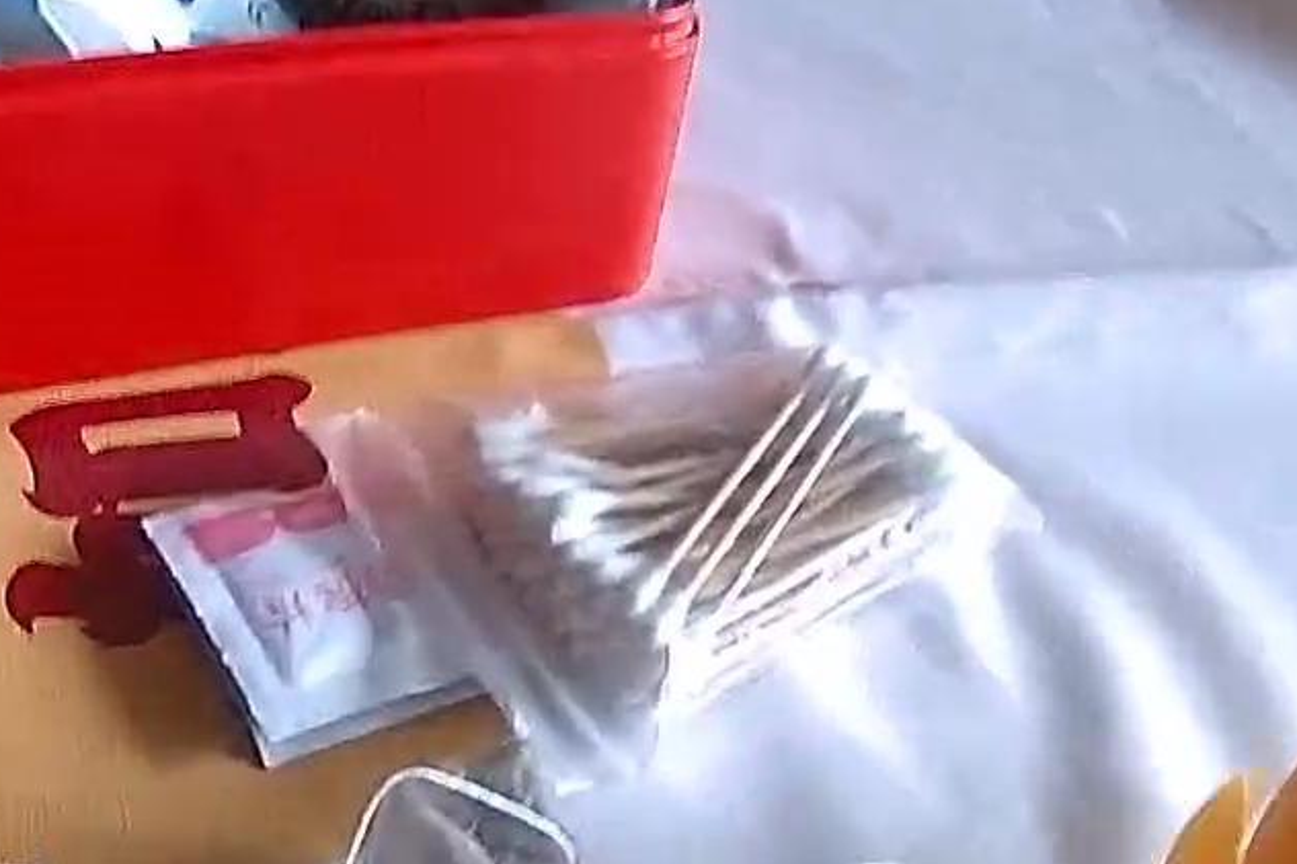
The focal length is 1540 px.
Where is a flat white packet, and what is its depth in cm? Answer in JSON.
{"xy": [290, 629], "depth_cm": 21.5}
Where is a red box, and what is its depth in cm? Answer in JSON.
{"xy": [195, 206], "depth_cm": 24.8}
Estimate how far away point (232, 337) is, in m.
0.268
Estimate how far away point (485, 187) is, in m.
0.267
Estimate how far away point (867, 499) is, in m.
0.230
